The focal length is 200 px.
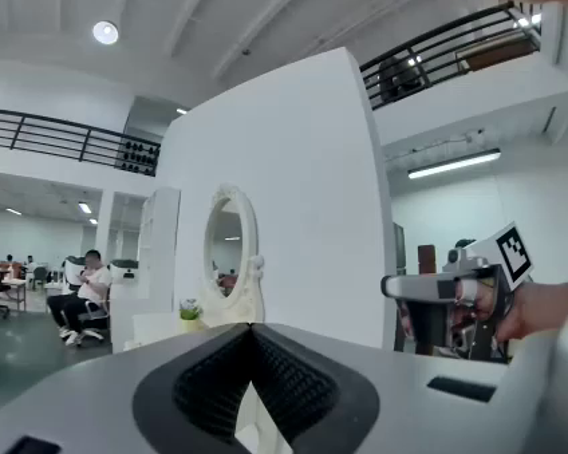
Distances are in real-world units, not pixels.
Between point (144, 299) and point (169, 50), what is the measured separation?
5.398 m

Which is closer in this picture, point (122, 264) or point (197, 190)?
point (197, 190)

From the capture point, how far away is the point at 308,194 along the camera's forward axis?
0.796 m

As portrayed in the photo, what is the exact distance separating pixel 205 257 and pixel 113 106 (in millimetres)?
4678

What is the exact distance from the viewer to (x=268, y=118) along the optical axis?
1056 mm

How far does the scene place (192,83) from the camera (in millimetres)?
4179

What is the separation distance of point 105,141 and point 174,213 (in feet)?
10.119

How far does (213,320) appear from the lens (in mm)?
933

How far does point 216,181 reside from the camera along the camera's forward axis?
1409 mm

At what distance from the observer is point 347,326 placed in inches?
24.08

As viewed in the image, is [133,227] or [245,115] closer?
[245,115]

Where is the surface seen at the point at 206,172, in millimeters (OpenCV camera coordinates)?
(-638, -465, 1574)

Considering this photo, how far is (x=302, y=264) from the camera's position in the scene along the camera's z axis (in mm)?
773

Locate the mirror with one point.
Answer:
(227, 244)

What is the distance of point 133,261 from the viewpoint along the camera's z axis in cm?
268.1

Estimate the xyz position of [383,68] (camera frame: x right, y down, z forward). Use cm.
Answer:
(115.1, -171.4, 181.2)

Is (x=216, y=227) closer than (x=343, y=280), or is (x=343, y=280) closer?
(x=343, y=280)

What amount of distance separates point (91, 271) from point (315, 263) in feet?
9.474
